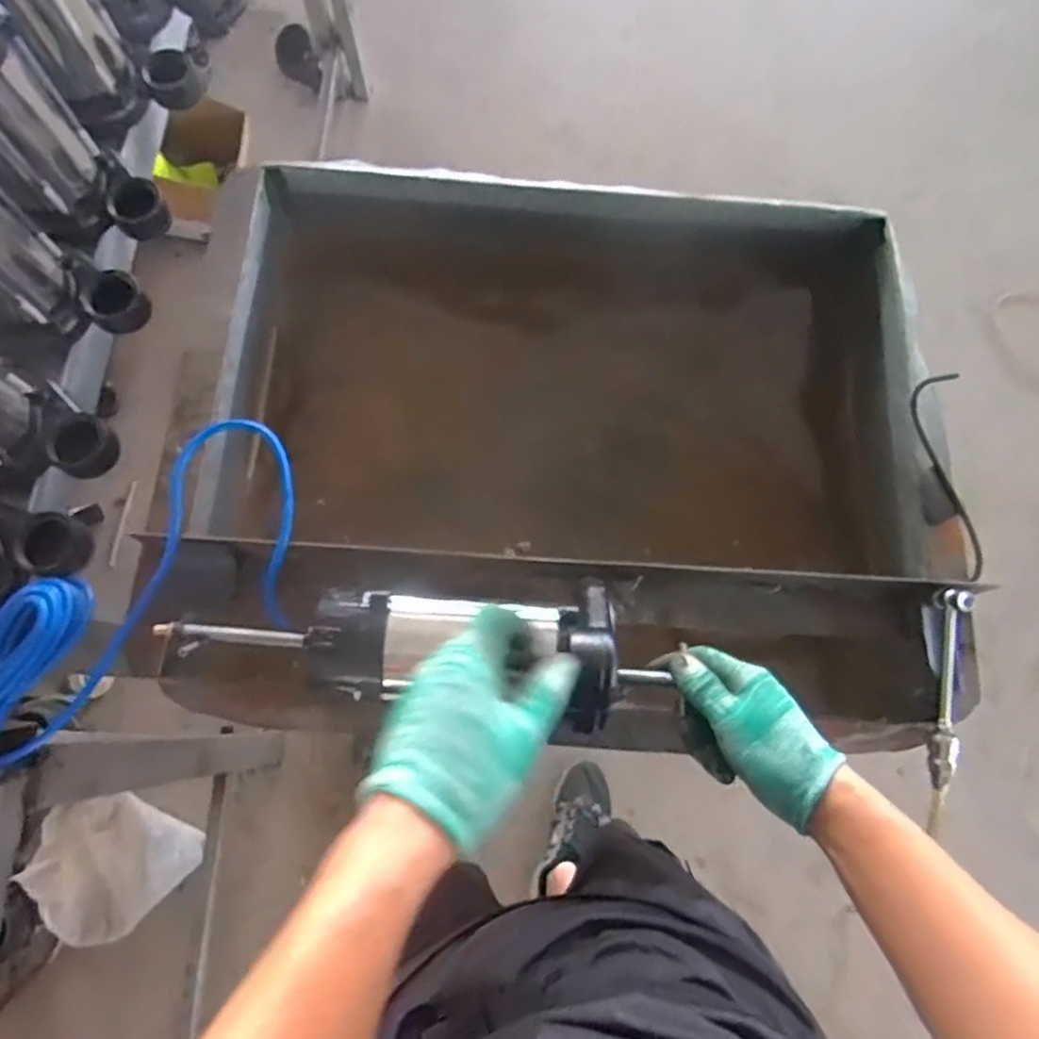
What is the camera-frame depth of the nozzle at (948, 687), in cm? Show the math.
Opposite edges: (958, 590), (938, 790)
Real size across the view ≈ 17.7 cm
Size in the image = sqrt((958 - 938)^2 + (790 - 590)^2) = 201 px
Focal length ≈ 670 px
Depth = focal length * real size / size in the image = 670 * 17.7 / 201 = 59.0 cm
